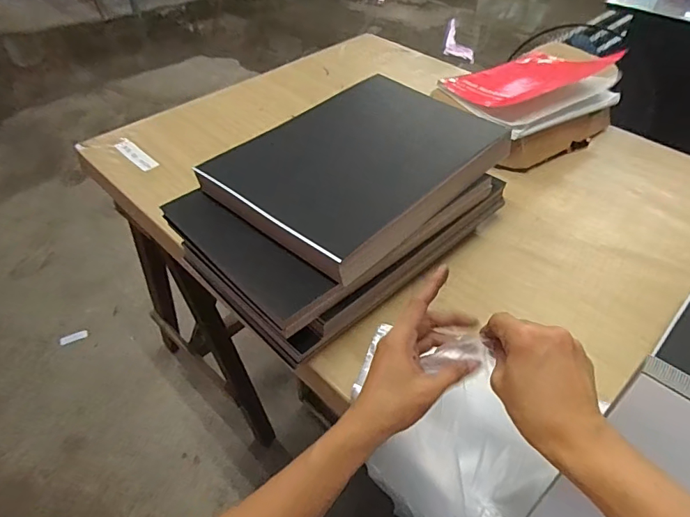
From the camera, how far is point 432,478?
1.436ft

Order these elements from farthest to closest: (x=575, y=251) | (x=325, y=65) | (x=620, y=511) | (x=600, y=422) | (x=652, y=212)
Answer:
(x=325, y=65) → (x=652, y=212) → (x=575, y=251) → (x=600, y=422) → (x=620, y=511)

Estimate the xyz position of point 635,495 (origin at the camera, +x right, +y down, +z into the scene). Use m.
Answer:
(0.167, 0.136, 0.263)

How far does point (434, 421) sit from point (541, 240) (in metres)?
0.435

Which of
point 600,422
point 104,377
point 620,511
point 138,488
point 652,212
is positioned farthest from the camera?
point 104,377

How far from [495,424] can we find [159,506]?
133.0cm

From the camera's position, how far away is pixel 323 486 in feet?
1.207

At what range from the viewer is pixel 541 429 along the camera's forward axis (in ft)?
1.017

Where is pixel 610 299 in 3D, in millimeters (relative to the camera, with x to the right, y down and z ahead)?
(375, 58, 650)

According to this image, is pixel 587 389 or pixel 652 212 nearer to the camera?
pixel 587 389

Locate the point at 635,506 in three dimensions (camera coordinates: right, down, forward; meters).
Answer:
(0.165, 0.141, 0.261)

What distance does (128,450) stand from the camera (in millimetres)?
1472

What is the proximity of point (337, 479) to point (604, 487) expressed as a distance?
0.192 m

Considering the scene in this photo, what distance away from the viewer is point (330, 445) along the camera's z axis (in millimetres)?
379

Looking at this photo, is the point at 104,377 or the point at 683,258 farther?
the point at 104,377

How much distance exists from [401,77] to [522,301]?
0.720 meters

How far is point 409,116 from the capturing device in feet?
2.414

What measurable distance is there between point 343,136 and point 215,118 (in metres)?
0.461

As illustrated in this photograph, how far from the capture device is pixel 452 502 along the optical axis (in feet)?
1.433

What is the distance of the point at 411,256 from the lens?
1.992 ft

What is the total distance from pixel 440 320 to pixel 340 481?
0.164m

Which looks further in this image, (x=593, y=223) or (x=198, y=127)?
(x=198, y=127)

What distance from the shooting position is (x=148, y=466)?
56.01 inches
